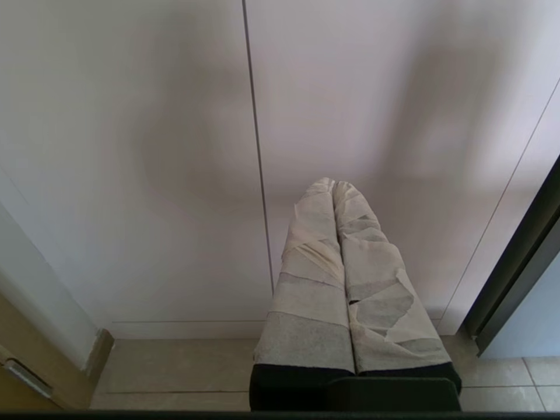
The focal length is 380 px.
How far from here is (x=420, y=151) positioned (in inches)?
25.19

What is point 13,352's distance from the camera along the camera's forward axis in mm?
718

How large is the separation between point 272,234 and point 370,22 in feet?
1.419

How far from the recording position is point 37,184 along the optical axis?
676 mm

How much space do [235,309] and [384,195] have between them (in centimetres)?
50.0

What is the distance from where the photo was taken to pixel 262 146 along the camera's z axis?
630mm

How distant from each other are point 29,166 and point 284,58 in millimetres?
459

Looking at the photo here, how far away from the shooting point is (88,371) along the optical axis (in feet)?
3.174

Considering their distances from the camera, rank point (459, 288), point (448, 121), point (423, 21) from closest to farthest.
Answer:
point (423, 21), point (448, 121), point (459, 288)

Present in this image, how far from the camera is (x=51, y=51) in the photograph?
518 mm

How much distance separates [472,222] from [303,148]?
40.4 centimetres

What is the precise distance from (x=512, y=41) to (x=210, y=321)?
2.925 feet

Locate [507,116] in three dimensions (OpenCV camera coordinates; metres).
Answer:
(0.365, -0.150, 0.593)

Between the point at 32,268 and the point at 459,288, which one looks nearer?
the point at 32,268

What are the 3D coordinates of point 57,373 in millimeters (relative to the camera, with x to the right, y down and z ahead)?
(-483, 356, 846)

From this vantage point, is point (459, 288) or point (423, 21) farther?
point (459, 288)

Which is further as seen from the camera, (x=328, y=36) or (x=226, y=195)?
(x=226, y=195)

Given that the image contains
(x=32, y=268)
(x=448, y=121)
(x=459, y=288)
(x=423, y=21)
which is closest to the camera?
(x=423, y=21)

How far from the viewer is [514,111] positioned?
588 millimetres

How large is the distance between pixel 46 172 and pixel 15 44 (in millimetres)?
215

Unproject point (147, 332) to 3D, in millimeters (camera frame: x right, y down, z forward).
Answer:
(-359, 331, 1048)

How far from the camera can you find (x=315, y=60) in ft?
1.737

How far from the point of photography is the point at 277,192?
0.701m
